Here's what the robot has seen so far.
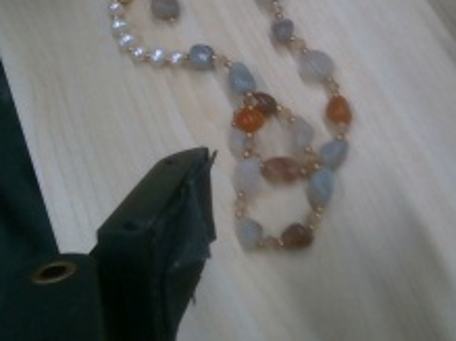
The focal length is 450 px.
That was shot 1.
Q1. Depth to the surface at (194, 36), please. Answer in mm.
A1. Roughly 157 mm

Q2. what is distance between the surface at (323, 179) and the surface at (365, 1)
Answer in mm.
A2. Roughly 66 mm

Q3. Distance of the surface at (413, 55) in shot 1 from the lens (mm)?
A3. Roughly 140 mm

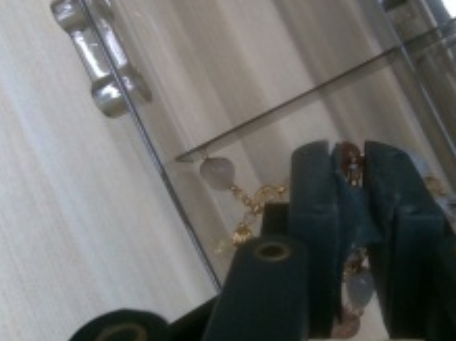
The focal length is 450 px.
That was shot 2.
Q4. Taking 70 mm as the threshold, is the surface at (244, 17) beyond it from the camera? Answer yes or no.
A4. Yes

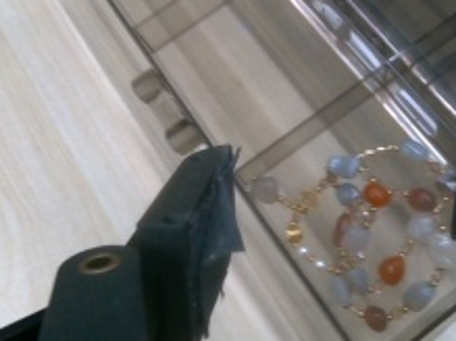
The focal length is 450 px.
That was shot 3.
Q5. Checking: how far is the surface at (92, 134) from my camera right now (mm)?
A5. Roughly 215 mm

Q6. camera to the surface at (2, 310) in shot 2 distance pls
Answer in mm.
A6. Roughly 170 mm

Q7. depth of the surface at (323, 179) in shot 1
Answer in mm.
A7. Roughly 133 mm

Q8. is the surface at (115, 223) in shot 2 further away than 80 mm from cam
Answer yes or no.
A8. Yes

